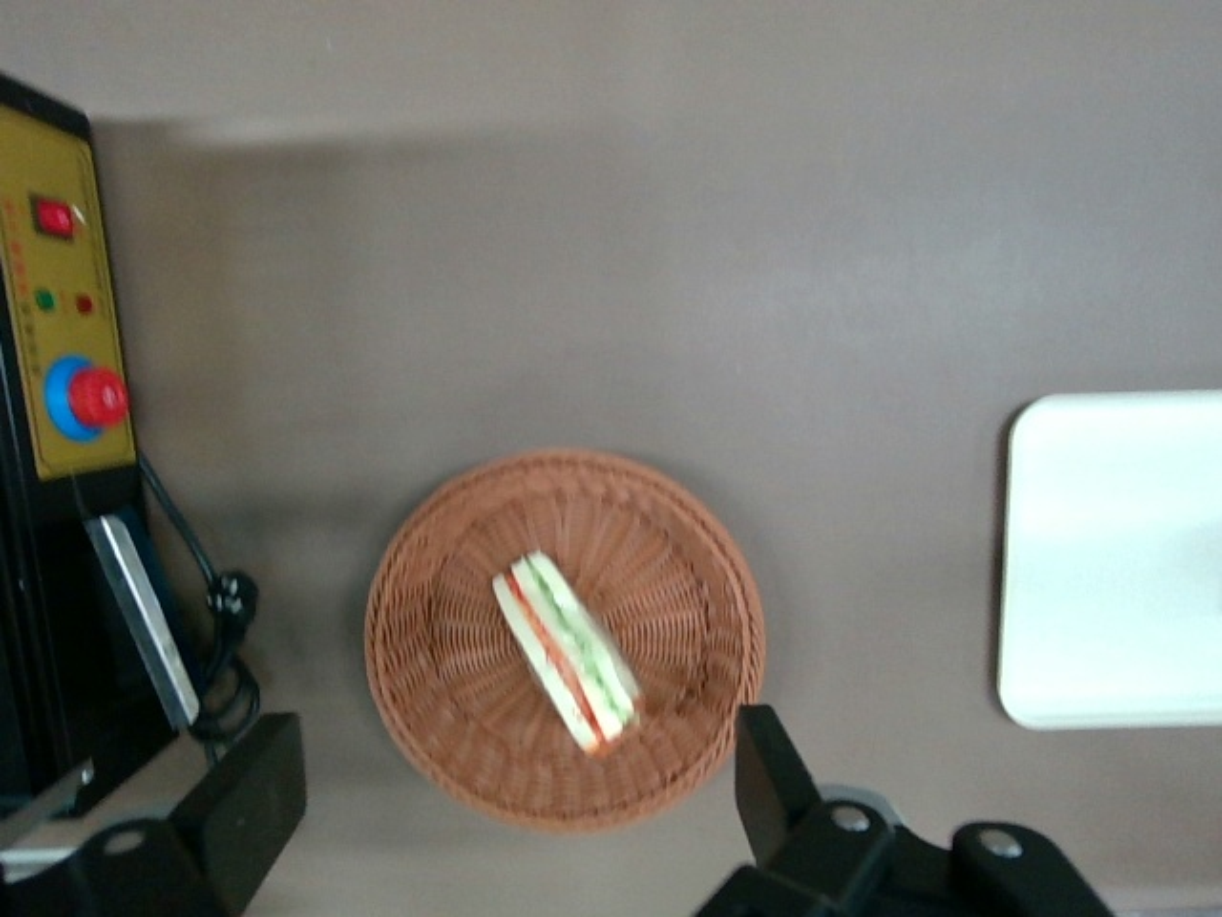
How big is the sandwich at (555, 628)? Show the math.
True size ~ 14.5 cm
Edges: (515, 562), (621, 734)
Apparent size = sqrt((621 - 515)**2 + (734 - 562)**2) = 202 px
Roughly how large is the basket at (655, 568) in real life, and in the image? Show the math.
True size ~ 28.8 cm
Edges: (365, 640), (762, 640)
Apparent size = 762 - 365 = 397 px
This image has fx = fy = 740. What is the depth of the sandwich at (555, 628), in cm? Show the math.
Depth = focal length * true size / apparent size = 740 * 14.5 / 202 = 53.1 cm
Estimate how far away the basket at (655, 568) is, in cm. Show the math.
Depth = focal length * true size / apparent size = 740 * 28.8 / 397 = 53.7 cm
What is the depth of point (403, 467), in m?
0.570
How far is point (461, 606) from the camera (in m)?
0.572
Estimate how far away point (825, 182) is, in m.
0.536
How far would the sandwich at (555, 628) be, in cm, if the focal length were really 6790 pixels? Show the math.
Depth = focal length * true size / apparent size = 6790 * 14.5 / 202 = 487.4 cm
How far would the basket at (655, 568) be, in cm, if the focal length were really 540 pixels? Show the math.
Depth = focal length * true size / apparent size = 540 * 28.8 / 397 = 39.2 cm
